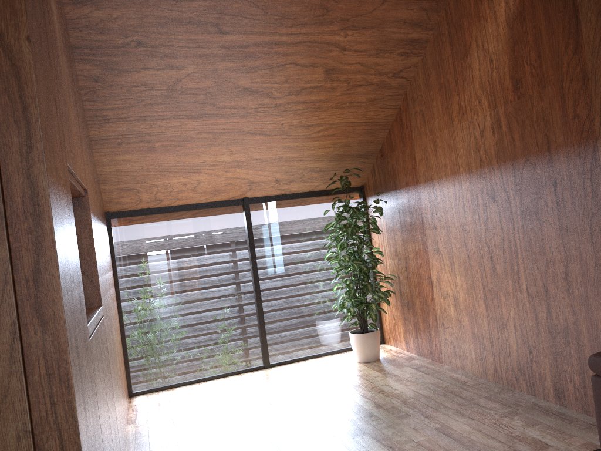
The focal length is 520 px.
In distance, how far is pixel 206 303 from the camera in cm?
460

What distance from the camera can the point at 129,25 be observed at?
301 centimetres

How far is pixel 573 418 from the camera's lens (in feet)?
9.06

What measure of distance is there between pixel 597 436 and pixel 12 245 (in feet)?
8.71

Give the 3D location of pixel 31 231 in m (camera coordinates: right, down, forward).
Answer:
(-0.79, 0.01, 1.48)

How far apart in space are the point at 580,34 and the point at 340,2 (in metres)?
1.43

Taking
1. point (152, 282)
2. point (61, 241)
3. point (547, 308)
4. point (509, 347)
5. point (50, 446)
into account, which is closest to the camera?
point (50, 446)

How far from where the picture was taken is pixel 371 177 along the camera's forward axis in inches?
194

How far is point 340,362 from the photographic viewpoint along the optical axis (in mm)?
4597

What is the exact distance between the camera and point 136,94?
3.43 meters

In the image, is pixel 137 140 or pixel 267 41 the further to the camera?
pixel 137 140

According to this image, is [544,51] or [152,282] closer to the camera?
[544,51]

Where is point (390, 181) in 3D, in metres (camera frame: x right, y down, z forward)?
(0.72, -0.41, 4.57)

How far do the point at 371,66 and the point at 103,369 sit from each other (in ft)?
8.85

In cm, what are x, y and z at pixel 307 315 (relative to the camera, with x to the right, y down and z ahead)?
(-2, 82, 489)

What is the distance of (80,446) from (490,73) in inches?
114

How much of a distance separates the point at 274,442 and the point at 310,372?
143cm

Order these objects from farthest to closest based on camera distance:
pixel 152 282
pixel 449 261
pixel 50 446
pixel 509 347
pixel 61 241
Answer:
1. pixel 152 282
2. pixel 449 261
3. pixel 509 347
4. pixel 61 241
5. pixel 50 446

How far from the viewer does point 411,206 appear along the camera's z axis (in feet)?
14.0

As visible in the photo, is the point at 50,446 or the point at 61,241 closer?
the point at 50,446

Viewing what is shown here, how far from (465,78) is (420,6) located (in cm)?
58

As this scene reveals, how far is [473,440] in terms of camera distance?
2.67 meters

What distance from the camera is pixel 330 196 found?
16.5ft
